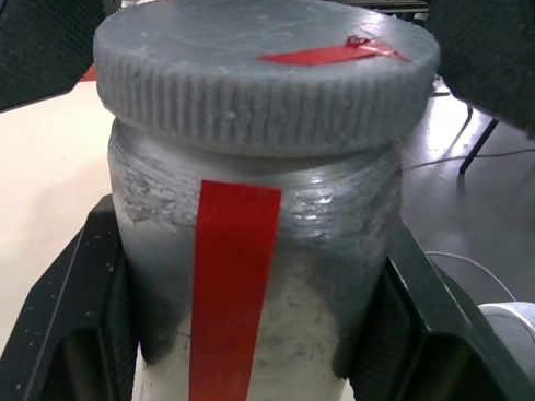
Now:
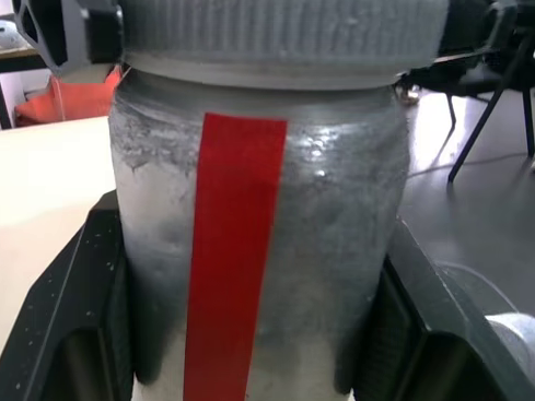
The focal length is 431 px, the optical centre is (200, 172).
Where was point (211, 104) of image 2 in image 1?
moved
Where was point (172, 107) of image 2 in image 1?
moved
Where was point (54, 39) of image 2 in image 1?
moved
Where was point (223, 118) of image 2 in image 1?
moved
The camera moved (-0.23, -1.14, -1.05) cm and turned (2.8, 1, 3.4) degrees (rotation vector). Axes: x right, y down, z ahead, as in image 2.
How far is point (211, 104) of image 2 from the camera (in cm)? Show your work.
Match in image 1: it moved, so can't triangulate
Estimated depth ≈ 5.6 cm
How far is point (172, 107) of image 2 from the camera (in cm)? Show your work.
Match in image 1: it moved, so can't triangulate
Estimated depth ≈ 5.9 cm
